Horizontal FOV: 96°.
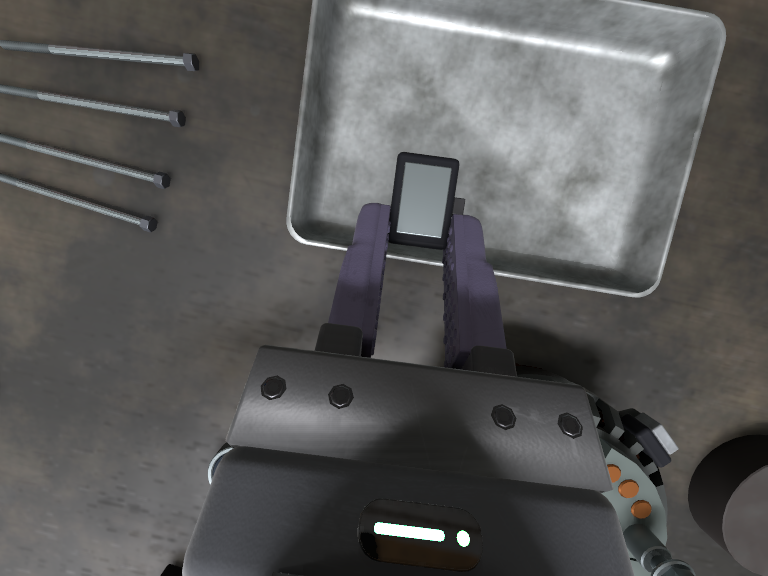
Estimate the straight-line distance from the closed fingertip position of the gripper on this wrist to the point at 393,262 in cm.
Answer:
8.4

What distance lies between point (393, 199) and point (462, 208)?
0.98 inches

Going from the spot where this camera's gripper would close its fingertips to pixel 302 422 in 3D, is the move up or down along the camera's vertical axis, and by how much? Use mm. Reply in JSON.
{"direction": "down", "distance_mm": 47}

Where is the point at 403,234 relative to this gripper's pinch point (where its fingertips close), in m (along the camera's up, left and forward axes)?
(-0.004, 0.006, -0.006)

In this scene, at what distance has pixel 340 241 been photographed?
0.190 meters

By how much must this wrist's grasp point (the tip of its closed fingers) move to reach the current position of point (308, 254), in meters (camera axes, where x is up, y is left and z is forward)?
(-0.002, 0.059, 0.083)

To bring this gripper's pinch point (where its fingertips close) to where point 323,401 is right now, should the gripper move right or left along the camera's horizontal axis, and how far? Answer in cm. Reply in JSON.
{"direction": "left", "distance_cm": 2.4}

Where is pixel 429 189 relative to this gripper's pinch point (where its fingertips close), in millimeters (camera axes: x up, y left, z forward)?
(11, -3, -10)

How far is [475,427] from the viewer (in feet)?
0.211

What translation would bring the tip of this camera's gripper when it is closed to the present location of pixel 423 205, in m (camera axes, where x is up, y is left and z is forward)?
(0.006, -0.001, -0.009)

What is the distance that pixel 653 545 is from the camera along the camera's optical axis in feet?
0.468

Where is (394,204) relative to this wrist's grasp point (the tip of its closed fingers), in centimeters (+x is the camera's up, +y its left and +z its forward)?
(0.6, 0.9, -0.7)

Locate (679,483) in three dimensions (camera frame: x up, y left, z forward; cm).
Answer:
(-13.0, -19.7, 22.9)

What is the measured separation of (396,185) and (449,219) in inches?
0.87

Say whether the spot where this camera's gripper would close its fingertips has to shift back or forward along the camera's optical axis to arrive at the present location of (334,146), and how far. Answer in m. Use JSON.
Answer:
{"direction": "forward", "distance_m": 0.072}

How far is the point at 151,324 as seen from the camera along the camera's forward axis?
0.715 feet

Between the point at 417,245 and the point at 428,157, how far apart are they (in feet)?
0.099

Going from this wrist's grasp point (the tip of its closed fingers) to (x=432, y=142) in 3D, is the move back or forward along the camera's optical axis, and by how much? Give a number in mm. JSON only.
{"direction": "forward", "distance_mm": 71}

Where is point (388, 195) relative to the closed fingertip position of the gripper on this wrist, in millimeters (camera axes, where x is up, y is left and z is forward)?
(32, 10, 75)

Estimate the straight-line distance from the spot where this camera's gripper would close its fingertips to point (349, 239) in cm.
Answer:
8.0
